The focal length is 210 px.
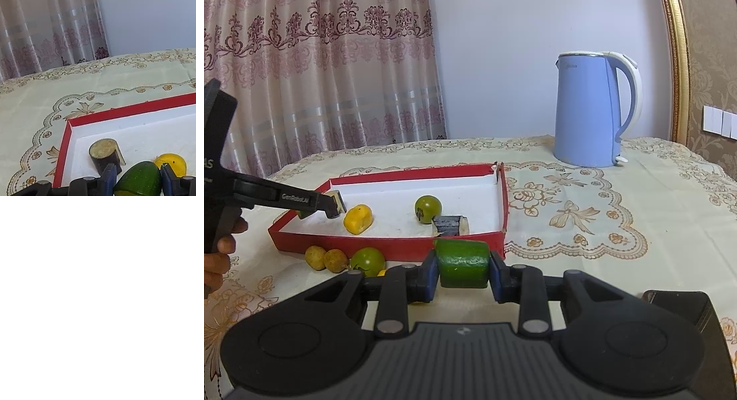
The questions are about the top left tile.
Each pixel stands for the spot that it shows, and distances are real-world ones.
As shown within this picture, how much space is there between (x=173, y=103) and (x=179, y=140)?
0.06 m

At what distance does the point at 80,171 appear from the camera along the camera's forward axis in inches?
9.96

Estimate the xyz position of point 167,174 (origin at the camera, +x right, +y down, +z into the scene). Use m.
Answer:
(0.040, 0.044, 0.111)

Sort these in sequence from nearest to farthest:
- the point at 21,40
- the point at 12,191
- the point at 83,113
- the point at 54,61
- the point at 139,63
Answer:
the point at 12,191, the point at 83,113, the point at 139,63, the point at 21,40, the point at 54,61

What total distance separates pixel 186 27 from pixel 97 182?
121.8 centimetres

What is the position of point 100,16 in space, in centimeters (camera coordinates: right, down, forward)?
(0.1, -53.2, 130.3)

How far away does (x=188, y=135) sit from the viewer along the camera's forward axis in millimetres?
257

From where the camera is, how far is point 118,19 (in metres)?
1.26

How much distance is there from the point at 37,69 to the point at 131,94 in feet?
2.38

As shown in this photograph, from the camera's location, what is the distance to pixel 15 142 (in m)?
0.36

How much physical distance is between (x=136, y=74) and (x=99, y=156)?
0.994ft

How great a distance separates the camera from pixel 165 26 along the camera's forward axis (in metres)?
1.16

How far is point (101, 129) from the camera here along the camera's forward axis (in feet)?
1.01

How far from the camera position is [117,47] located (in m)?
1.36

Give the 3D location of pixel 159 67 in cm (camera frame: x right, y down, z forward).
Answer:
(14.9, -7.8, 49.5)

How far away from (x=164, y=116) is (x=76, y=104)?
190 mm

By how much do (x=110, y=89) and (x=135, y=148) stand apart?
20.5cm

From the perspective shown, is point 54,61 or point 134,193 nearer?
point 134,193

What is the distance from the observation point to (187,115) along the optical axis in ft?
0.96

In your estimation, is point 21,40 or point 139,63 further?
point 21,40

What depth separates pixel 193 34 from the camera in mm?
1103

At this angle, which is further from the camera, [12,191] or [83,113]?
[83,113]

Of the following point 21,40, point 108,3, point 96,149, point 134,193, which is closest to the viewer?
point 134,193
